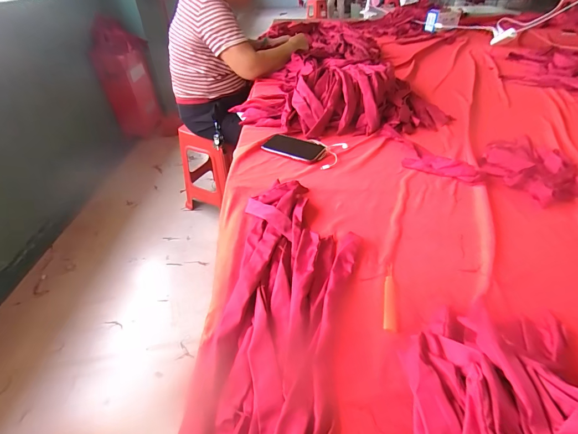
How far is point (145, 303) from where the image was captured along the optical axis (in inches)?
53.73

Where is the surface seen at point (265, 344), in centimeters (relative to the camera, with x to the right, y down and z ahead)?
(-2.9, 15.9, 38.6)

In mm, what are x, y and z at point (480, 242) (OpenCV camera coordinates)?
(333, 44, 537)

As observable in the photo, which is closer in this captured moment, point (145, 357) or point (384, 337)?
point (384, 337)

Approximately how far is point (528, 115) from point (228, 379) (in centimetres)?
116.0

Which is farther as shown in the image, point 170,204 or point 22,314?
point 170,204

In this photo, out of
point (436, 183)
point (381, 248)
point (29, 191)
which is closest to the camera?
point (381, 248)

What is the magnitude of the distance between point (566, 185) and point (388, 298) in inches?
18.95

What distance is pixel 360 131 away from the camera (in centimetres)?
88.4

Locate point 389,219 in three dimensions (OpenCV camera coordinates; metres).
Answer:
(0.192, 0.005, 0.588)

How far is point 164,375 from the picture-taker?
115.7cm

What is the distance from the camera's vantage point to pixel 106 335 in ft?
4.194

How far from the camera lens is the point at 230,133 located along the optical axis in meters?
1.434

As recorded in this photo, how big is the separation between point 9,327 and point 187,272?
0.779 meters

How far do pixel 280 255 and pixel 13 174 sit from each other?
1.824 meters

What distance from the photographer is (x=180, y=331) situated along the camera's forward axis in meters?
1.246

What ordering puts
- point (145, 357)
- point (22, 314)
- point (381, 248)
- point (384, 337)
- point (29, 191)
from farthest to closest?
point (29, 191) → point (22, 314) → point (145, 357) → point (381, 248) → point (384, 337)

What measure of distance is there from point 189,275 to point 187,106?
816 mm

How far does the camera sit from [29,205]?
5.513ft

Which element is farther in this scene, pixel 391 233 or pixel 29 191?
pixel 29 191

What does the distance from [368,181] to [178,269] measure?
120.8 cm

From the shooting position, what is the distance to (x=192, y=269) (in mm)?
1568

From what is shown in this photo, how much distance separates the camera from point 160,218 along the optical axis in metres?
1.889
